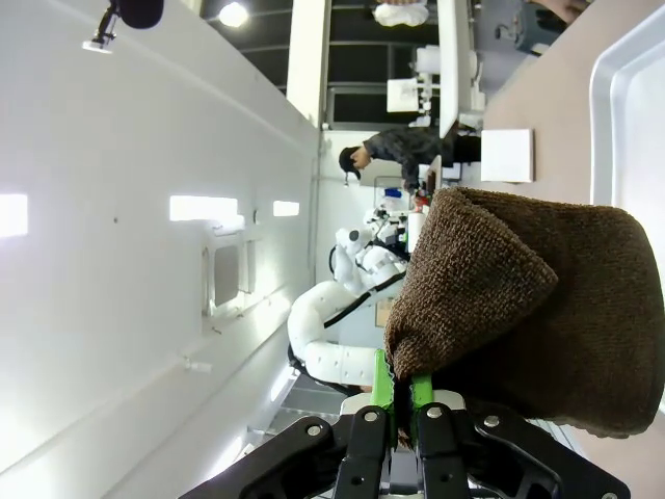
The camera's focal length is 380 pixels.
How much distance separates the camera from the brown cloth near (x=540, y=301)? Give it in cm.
10.8 cm
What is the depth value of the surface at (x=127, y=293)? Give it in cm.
204.2 cm
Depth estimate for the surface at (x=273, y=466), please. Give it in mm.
84 mm
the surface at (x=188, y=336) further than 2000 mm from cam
yes
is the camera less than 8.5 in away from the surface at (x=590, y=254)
yes
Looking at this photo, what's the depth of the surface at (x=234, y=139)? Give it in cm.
328.8 cm
